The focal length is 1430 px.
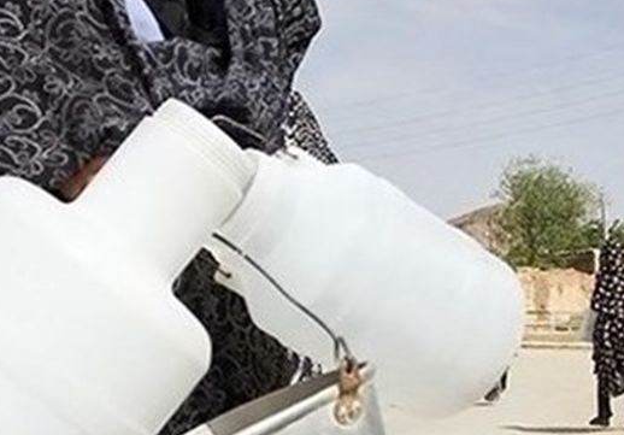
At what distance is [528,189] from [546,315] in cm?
2648

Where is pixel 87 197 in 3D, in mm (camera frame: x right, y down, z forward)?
(-188, -17, 1193)

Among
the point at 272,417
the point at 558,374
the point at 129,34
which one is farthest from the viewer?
the point at 558,374

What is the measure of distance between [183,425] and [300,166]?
0.30 m

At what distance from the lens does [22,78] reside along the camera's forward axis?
138 cm

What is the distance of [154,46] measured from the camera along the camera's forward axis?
1.48 meters

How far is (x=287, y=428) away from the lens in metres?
1.21

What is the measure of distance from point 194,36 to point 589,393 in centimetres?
1270

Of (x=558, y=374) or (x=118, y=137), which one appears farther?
(x=558, y=374)

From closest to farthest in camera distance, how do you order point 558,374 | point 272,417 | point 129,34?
point 272,417
point 129,34
point 558,374

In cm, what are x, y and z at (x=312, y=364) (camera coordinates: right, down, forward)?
(0, 17, 164)

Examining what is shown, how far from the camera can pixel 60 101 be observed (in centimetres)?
136

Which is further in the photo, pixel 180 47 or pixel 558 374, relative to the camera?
pixel 558 374

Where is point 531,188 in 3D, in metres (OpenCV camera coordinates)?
(8.90, -1.17, 58.26)

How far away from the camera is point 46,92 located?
1375 mm

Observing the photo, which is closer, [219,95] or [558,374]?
[219,95]

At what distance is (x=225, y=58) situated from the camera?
5.08ft

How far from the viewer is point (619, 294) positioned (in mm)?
10905

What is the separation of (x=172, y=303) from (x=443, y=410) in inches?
17.5

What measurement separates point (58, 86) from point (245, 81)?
0.21 metres

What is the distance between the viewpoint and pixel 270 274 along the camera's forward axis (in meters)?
1.38

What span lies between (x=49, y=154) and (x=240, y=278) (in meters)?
0.23

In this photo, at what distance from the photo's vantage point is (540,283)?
34.9 metres
